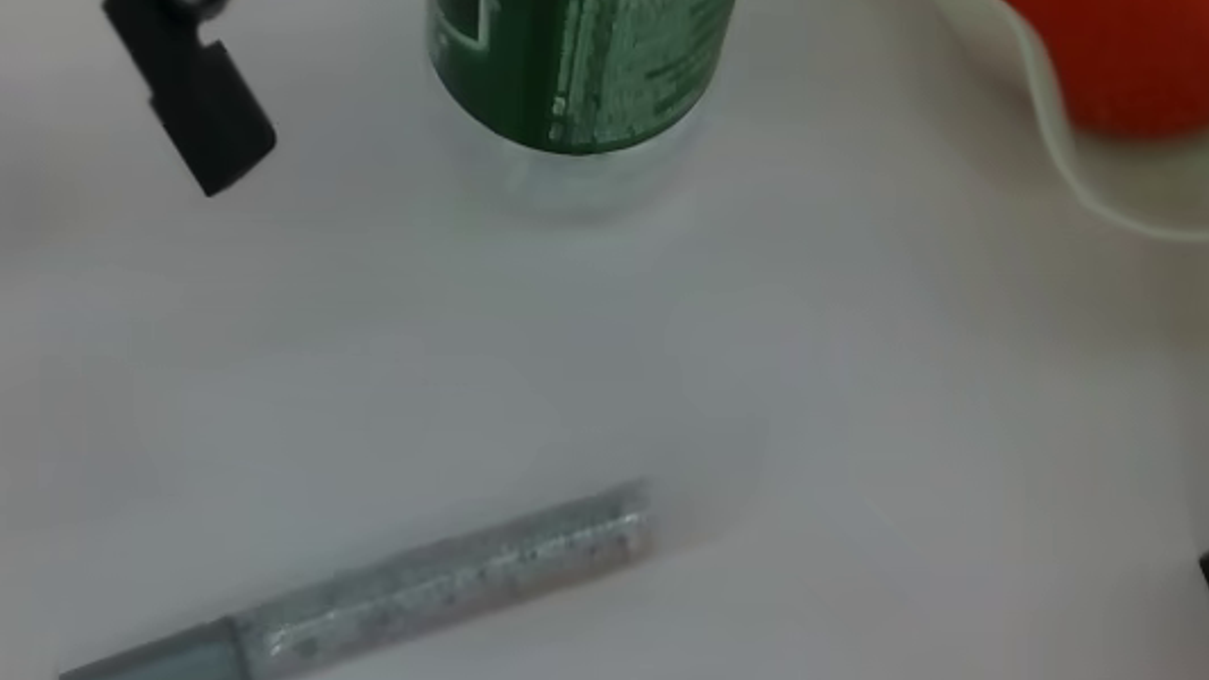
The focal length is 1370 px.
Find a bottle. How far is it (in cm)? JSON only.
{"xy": [577, 19], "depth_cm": 22.8}
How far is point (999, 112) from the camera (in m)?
0.305
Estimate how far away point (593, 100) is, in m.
0.248
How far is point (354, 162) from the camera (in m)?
0.294
